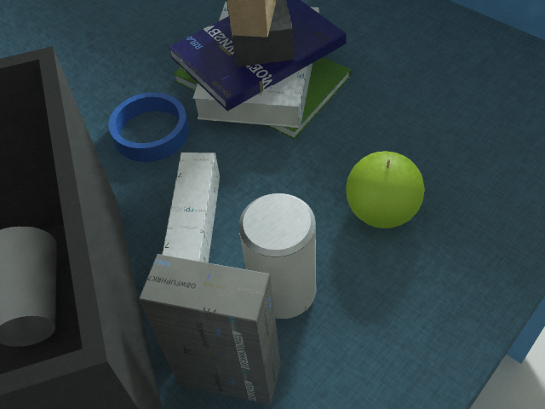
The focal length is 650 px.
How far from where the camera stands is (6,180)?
25.20 inches

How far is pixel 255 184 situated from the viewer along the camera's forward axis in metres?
0.736

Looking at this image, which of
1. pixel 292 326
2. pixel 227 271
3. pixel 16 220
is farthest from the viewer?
pixel 16 220

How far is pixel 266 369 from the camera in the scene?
0.526m

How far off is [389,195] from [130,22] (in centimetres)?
49.5

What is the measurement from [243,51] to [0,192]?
11.88 inches

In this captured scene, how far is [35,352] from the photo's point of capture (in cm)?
62.5

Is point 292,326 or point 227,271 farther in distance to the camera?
point 292,326

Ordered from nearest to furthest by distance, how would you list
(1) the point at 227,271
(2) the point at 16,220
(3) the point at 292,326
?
(1) the point at 227,271
(3) the point at 292,326
(2) the point at 16,220

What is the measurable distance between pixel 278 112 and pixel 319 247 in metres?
0.174

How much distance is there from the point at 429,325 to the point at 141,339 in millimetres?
270

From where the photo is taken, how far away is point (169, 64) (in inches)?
34.13

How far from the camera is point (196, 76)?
0.768m

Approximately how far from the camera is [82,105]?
2.721ft

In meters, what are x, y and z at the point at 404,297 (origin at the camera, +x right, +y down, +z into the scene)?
(0.131, 0.092, 0.639)

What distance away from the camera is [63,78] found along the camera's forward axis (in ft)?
1.854

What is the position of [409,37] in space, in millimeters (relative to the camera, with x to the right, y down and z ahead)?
(185, -226, 873)

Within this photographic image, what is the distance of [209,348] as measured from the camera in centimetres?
51.2

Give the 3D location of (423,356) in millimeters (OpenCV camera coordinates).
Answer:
(141, 142, 602)

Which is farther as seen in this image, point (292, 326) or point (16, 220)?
point (16, 220)

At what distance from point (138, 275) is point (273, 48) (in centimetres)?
29.7

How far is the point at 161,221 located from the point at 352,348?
251mm
